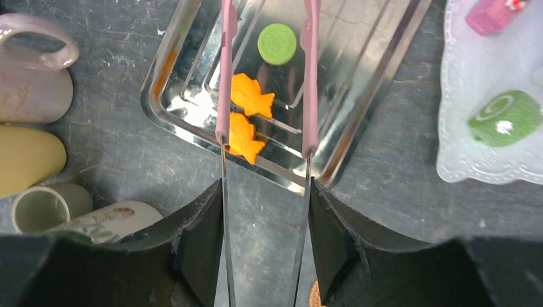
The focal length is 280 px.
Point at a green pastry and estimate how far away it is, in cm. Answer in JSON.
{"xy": [508, 119], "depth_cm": 27.4}
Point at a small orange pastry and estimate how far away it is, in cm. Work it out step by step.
Location: (255, 102)
Edge pixels: (250, 115), (254, 80)
Apparent size = √((254 − 250)² + (115 − 80)²) = 35 px
Real size ≈ 4.1 cm
Depth = focal length × real size / apparent size = 280 × 4.1 / 35 = 32.8 cm
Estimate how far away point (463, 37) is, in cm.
30.9
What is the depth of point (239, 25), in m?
0.325
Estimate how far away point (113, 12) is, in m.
0.331
